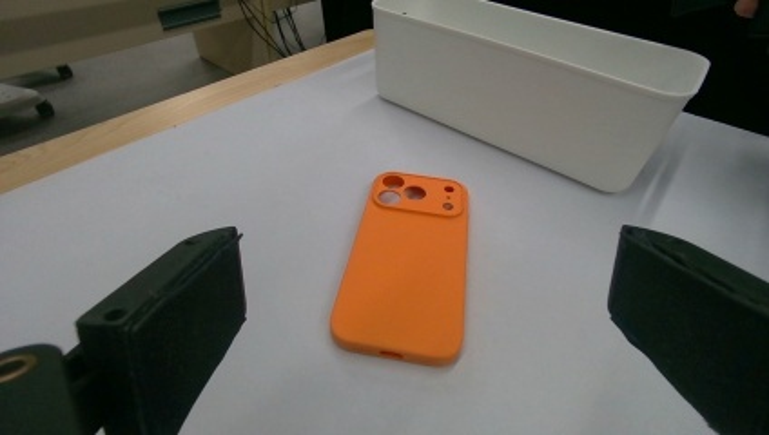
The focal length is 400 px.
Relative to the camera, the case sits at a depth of 9.7 inches.
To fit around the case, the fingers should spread 2.9 inches.
